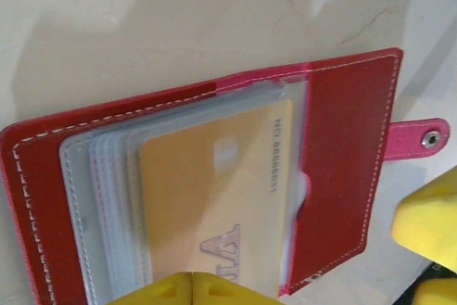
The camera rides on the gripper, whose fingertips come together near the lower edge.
Compute the distance along the gripper's forward axis from the finger tips to the tan credit card. Tell me briefly.

1.6 centimetres or so.

Give me the side offset to the tan credit card, measured from the fingertips. Tell me briefly.

Probably 0.6 centimetres right.

Homework: in the wrist camera image, how far above or below the gripper axis is the tan credit card? Tell me briefly.

Moving 2.5 centimetres up aligns it.

